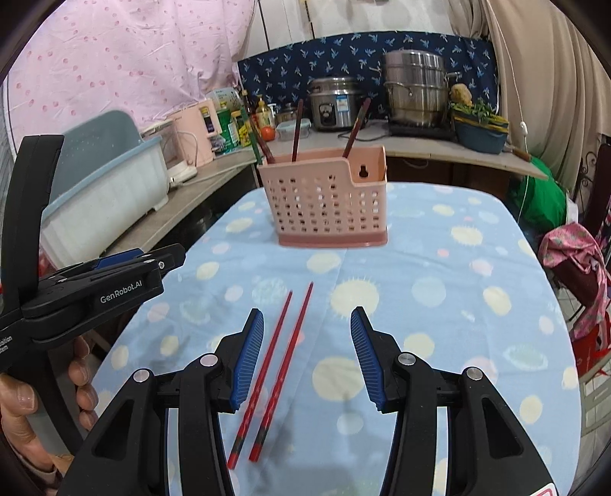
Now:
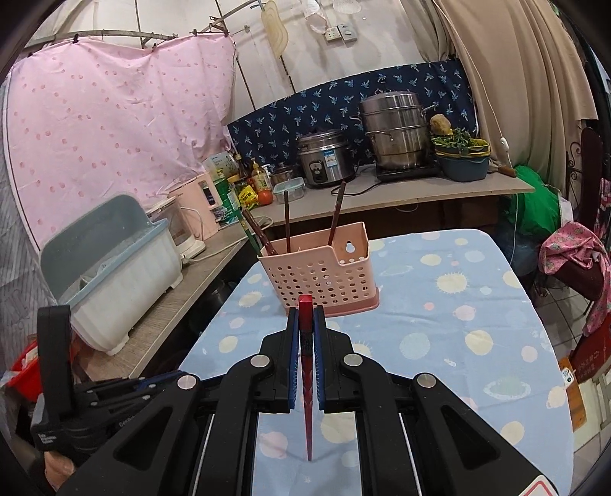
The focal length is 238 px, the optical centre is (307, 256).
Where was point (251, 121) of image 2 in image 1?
[263, 60]
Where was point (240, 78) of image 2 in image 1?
[258, 18]
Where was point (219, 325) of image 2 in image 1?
[200, 250]
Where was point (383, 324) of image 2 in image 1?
[393, 263]
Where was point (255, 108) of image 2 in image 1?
[269, 48]
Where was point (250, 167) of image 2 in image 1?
[255, 104]
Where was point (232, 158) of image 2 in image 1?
[238, 94]
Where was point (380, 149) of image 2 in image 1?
[396, 102]
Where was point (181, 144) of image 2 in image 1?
[187, 73]
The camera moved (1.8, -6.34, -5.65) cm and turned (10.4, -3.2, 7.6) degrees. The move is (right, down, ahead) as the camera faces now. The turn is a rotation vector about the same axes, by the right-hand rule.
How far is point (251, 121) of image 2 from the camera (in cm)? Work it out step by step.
In image 1: (263, 60)
Lens distortion: too large to triangulate
Estimated depth ~ 125.4 cm
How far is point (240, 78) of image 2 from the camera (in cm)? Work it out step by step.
In image 1: (258, 18)
Lens distortion: too large to triangulate
Estimated depth ~ 117.8 cm
